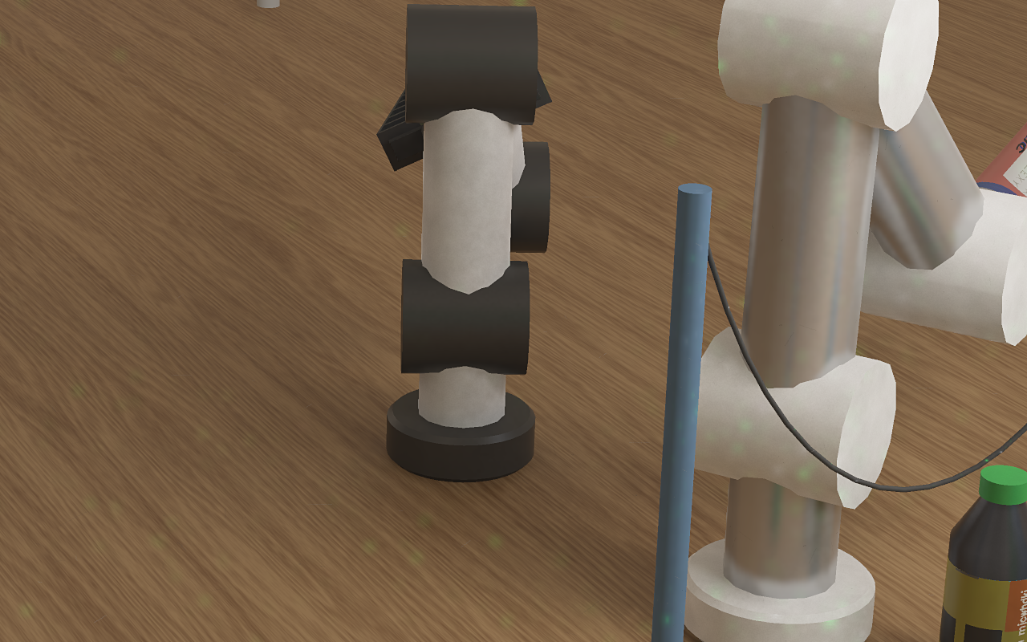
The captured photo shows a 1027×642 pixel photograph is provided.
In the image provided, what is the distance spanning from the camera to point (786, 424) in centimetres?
139.9

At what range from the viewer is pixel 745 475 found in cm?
161.5

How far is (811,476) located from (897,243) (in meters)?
0.162

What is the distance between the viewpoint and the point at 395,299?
2215mm

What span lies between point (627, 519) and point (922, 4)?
18.32 inches

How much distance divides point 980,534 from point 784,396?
144mm

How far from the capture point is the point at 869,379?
1.586 metres

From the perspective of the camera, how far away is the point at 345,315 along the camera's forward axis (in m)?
2.174

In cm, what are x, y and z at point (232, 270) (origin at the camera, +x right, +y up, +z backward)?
(-24.8, 4.5, -227.1)

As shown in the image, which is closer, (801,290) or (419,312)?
(801,290)

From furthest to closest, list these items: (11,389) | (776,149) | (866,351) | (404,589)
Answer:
(866,351) > (11,389) > (404,589) > (776,149)

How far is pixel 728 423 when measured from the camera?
62.88 inches

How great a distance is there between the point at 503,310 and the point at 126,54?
1.215 metres

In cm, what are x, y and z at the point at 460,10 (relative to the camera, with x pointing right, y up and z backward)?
(-3.7, 21.8, -180.5)

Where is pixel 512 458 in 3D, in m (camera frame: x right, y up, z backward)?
(-0.001, -0.100, -1.872)

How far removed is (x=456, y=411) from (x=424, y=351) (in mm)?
56

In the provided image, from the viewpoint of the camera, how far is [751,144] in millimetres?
2683

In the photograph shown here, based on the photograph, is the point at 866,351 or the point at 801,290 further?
the point at 866,351

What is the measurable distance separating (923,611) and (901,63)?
0.390 meters

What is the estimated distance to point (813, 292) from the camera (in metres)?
1.564

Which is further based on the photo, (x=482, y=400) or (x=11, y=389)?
(x=11, y=389)

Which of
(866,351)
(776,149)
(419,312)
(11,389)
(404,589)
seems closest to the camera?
(776,149)

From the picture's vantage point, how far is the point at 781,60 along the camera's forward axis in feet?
4.984
